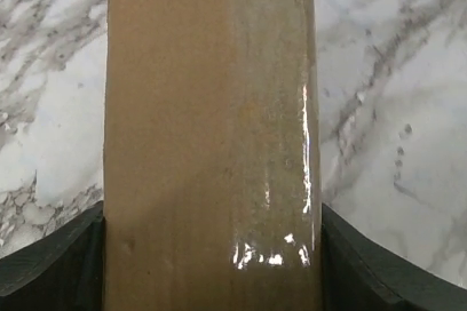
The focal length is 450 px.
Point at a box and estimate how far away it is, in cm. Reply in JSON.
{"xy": [214, 310], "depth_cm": 11.7}
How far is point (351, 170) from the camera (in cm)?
29.7
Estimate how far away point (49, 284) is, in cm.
9.0
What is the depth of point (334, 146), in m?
0.301
